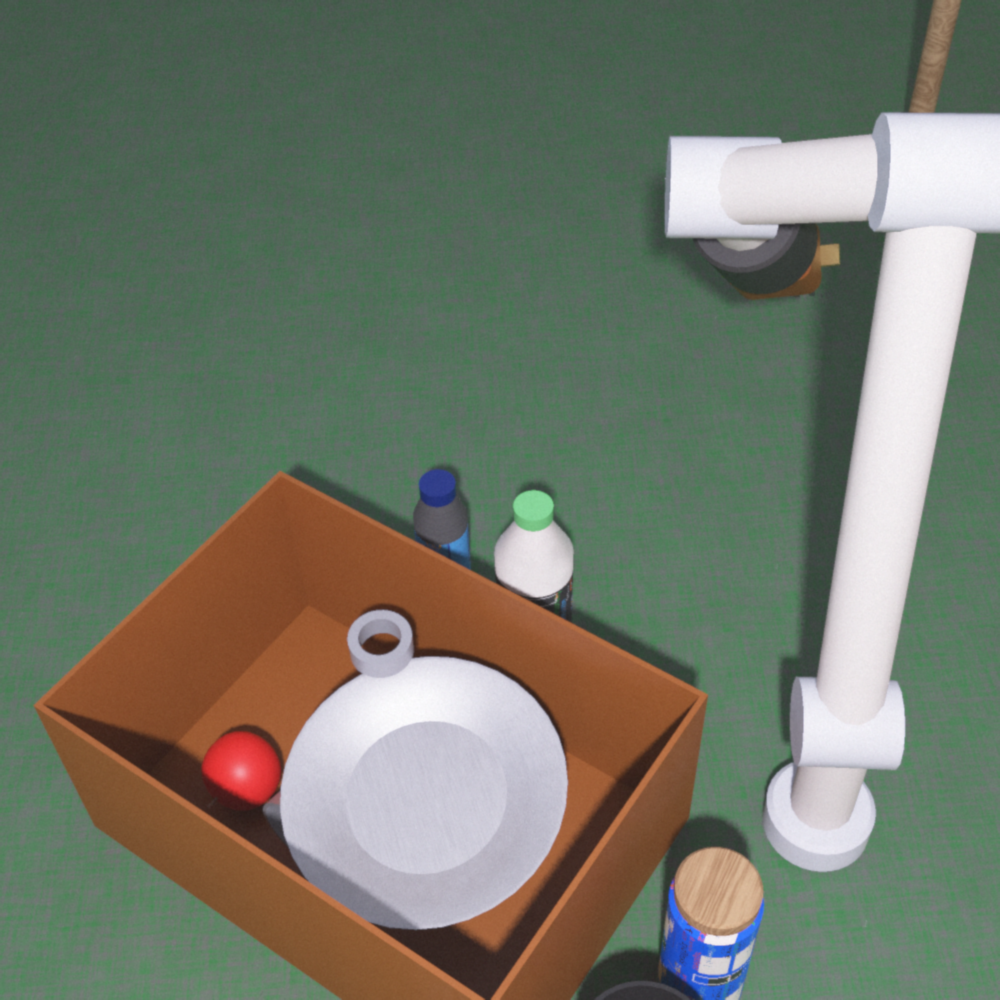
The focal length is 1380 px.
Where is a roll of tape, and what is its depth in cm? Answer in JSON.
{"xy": [380, 662], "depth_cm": 100.5}
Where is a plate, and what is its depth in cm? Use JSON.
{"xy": [424, 793], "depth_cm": 98.6}
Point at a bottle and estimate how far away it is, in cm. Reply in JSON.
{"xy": [442, 518], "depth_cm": 113.5}
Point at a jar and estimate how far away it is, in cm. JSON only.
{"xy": [711, 925], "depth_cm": 85.2}
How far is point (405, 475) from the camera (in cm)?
130.9
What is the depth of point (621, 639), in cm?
117.7
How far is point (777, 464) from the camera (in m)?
1.306
